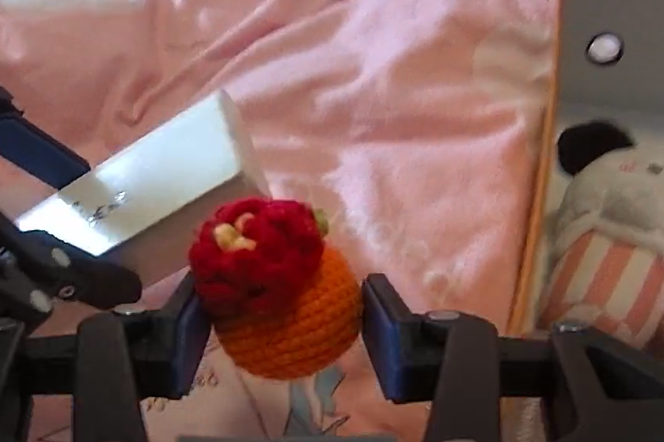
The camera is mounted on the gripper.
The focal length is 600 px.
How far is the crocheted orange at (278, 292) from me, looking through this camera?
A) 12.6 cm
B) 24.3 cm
A) 12.6 cm
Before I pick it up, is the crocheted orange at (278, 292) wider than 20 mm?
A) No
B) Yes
B) Yes
